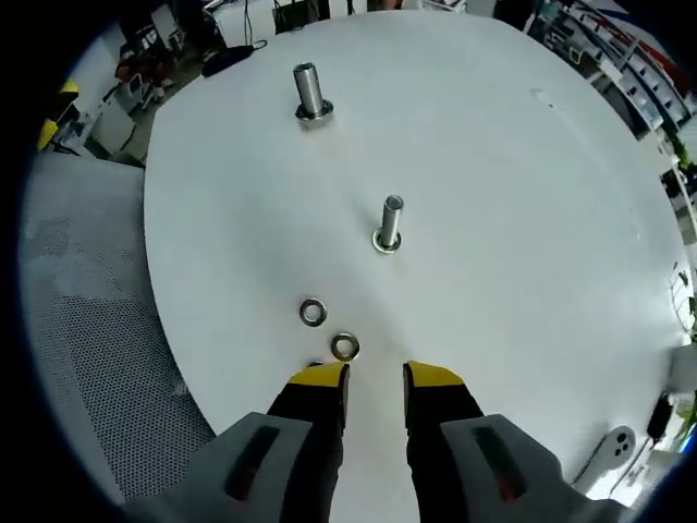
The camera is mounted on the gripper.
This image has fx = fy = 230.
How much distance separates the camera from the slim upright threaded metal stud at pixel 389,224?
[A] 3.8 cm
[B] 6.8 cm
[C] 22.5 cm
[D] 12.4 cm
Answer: D
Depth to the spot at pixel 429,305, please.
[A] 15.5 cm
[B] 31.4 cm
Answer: A
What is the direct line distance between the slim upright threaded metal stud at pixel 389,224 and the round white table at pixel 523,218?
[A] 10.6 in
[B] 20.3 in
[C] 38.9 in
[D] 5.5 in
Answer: D
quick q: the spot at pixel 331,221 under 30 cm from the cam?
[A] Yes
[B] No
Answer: A
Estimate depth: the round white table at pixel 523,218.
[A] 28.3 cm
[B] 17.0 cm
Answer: B
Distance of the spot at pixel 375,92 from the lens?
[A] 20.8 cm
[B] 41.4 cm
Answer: A
